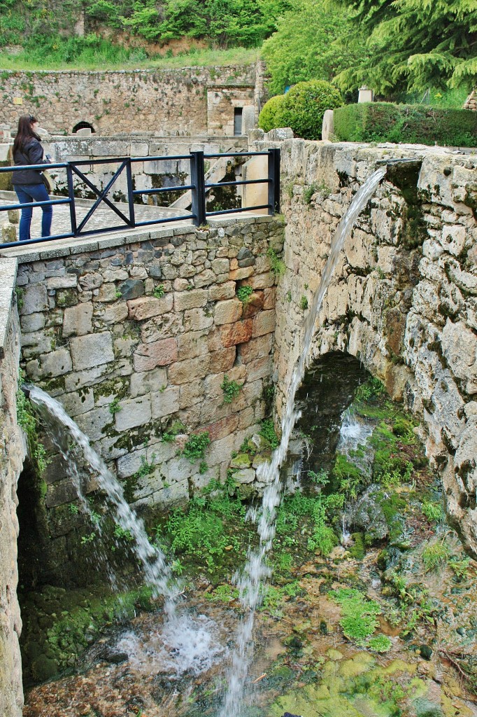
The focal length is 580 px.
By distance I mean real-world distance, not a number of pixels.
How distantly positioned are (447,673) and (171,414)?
3470mm

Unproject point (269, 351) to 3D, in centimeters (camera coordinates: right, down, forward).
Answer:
(38, -9, 705)

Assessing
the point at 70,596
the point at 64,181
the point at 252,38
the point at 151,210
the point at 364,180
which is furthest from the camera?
the point at 252,38

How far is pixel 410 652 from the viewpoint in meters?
5.05

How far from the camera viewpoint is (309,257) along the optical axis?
566 centimetres

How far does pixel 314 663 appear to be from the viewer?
4.99 m

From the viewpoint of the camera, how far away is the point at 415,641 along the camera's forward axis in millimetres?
5172

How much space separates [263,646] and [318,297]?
3172mm

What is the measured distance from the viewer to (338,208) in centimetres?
475

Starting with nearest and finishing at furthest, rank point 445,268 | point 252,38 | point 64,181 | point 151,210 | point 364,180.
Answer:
point 445,268 → point 364,180 → point 151,210 → point 64,181 → point 252,38

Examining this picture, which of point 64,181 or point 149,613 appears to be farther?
point 64,181

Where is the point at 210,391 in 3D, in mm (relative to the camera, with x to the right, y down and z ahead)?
(-311, 374, 6492)

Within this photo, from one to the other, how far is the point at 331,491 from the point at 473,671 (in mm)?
2717

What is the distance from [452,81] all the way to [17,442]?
8.91 meters

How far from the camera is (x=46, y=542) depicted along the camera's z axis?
5.23 metres

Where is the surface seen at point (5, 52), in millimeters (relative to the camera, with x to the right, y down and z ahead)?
(-9582, -12608, 23766)

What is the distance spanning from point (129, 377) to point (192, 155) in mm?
2287

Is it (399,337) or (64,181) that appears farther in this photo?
(64,181)

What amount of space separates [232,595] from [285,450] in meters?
1.85

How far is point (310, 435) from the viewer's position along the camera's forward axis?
6895 mm

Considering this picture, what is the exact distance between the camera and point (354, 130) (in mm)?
8461

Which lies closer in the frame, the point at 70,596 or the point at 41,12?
the point at 70,596

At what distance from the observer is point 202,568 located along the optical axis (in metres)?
5.99
